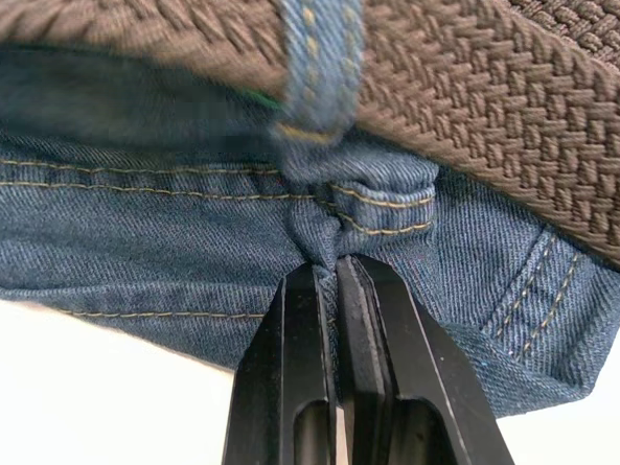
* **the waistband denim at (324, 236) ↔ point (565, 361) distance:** 6 cm.
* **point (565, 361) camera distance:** 9 cm.
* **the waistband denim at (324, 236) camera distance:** 9 cm.
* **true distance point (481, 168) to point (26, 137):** 10 cm.
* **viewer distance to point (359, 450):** 6 cm.
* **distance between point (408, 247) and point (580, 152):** 4 cm.
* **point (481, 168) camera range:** 9 cm.
